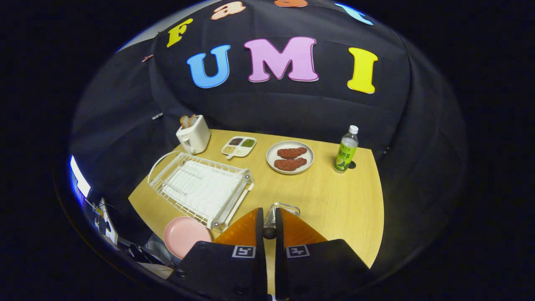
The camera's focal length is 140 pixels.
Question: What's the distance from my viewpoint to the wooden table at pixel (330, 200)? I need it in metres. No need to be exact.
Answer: About 0.40 metres from the camera.

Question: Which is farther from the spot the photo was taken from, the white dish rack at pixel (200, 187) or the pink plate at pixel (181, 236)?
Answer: I'd go with the white dish rack.

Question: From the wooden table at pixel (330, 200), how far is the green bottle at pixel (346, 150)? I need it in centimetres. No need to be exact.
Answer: Looks like 20 centimetres.

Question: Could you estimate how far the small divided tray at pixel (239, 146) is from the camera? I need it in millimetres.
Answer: It's about 661 millimetres away.

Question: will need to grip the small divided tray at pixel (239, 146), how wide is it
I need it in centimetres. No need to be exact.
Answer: I'd say 17 centimetres.

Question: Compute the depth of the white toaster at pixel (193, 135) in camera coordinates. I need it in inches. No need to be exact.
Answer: Roughly 23 inches.

